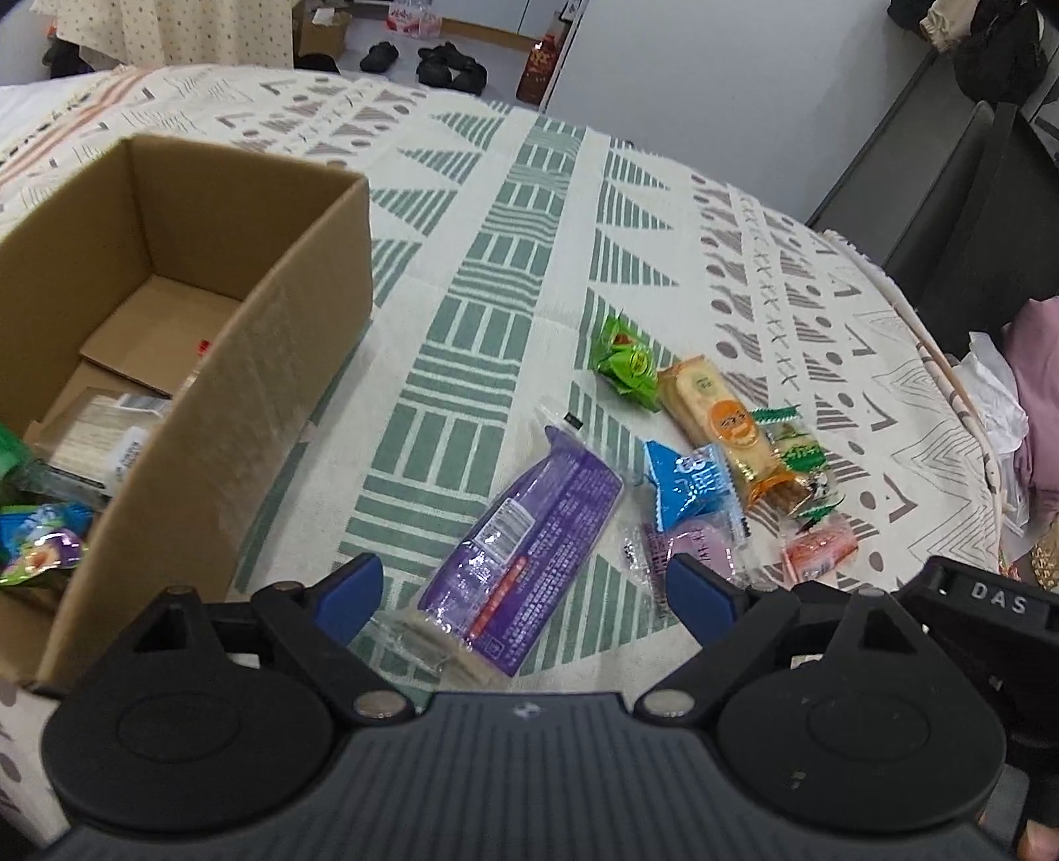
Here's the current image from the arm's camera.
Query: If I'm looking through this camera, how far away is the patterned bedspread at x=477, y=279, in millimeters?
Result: 283 mm
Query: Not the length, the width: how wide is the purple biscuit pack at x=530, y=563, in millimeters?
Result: 41 mm
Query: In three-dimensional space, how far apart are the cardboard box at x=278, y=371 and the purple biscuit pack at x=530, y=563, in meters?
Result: 0.107 m
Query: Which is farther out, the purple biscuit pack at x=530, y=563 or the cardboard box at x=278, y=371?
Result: the purple biscuit pack
